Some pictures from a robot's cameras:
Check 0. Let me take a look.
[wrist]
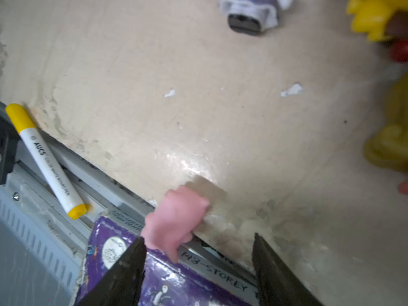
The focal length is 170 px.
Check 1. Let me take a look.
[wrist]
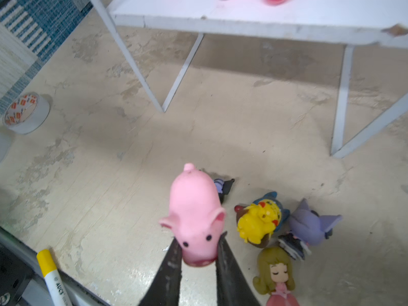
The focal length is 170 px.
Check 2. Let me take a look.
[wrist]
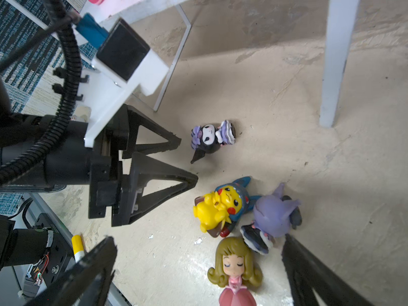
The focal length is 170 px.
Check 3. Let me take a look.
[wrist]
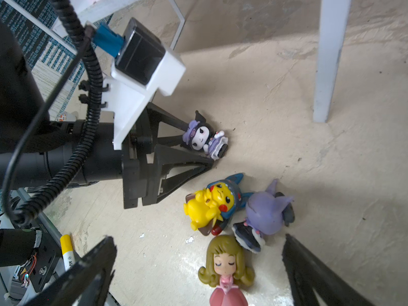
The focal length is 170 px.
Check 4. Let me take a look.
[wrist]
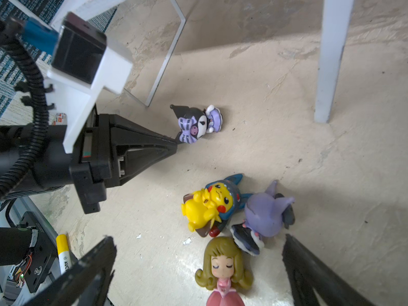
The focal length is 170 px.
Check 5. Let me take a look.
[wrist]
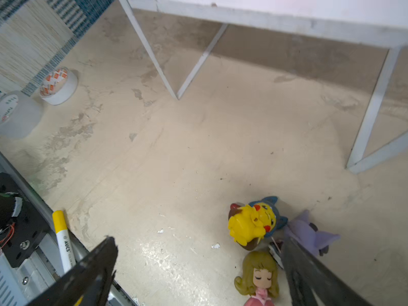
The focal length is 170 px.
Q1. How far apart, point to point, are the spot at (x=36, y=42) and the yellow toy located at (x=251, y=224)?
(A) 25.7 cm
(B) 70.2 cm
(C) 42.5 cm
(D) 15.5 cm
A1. B

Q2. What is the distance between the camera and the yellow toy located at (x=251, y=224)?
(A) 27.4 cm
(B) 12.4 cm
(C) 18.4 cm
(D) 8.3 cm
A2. C

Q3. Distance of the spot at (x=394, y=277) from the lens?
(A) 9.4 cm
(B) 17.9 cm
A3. B

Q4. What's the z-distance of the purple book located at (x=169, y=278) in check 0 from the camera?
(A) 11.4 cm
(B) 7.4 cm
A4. A

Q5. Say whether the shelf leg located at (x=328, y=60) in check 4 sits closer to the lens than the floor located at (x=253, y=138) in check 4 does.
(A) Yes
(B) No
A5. A

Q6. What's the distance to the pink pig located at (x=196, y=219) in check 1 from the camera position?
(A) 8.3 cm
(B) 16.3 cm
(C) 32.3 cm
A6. A

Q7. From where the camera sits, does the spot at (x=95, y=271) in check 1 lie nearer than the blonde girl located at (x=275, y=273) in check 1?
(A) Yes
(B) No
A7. B

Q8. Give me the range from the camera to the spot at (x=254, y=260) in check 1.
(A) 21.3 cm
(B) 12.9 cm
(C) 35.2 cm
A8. A

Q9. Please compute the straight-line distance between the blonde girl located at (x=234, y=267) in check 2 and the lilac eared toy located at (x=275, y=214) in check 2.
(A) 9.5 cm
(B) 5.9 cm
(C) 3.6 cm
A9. B

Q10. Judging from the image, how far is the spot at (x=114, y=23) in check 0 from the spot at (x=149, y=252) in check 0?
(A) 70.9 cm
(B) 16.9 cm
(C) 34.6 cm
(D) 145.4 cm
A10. B

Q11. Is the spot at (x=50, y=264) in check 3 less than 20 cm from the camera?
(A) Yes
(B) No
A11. B

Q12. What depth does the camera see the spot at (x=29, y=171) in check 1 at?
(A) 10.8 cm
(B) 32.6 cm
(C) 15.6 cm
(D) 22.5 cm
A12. B

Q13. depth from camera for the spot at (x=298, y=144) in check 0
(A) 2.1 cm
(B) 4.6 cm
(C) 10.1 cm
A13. C

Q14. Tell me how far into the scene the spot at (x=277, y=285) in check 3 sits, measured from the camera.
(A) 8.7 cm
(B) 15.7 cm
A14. B

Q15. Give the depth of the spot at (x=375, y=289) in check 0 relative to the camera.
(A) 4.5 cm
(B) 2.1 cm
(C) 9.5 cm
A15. C

